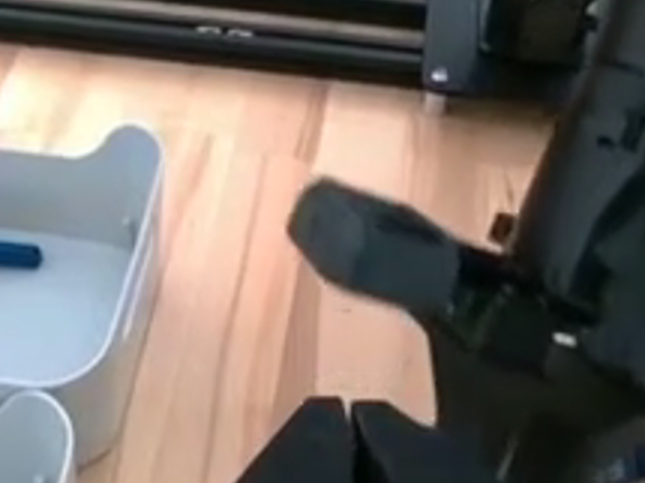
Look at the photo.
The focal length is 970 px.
- the spot at (x=64, y=367) distance from viewpoint: 430 millimeters
- range delta the spot at (x=280, y=400) minus the spot at (x=553, y=184): 147 millimeters
- d_depth(the spot at (x=13, y=73), the spot at (x=490, y=418)): 262 millimeters
- camera-to-spot at (x=337, y=274) distance: 257 millimeters
- the spot at (x=616, y=289) observed depth: 257 millimeters
- the spot at (x=553, y=184)–the spot at (x=337, y=274) distance: 71 millimeters
